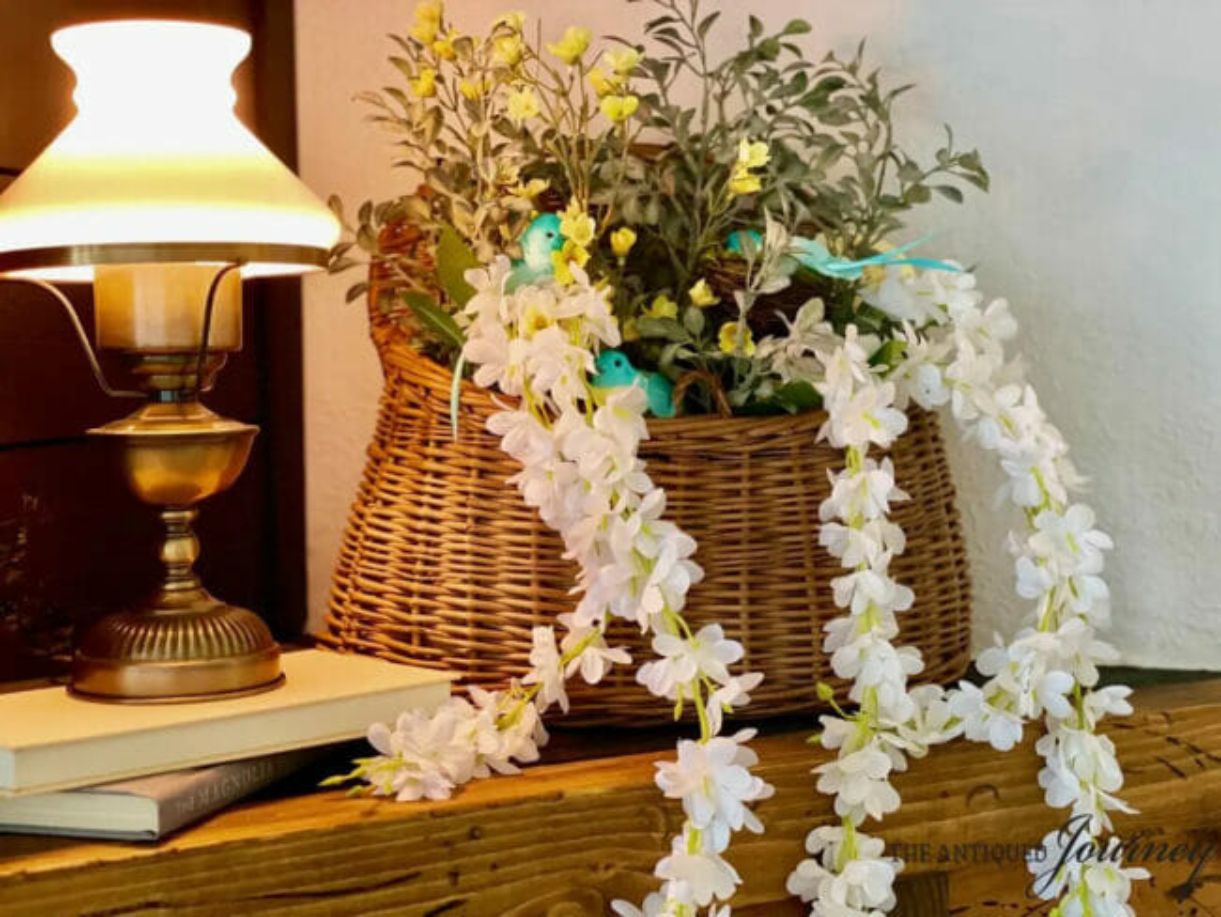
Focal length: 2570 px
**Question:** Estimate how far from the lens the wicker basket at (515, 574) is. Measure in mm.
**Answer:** Approximately 1509 millimetres.

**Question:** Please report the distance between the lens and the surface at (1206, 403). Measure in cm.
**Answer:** Looks like 172.6 centimetres.

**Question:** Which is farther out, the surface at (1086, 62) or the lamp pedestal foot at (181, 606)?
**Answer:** I'd go with the surface at (1086, 62).

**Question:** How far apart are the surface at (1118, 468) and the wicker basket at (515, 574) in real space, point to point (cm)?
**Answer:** approx 47.5 centimetres

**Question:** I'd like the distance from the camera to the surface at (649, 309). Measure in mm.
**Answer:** 1536 millimetres.

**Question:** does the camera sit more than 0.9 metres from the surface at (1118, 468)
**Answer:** Yes

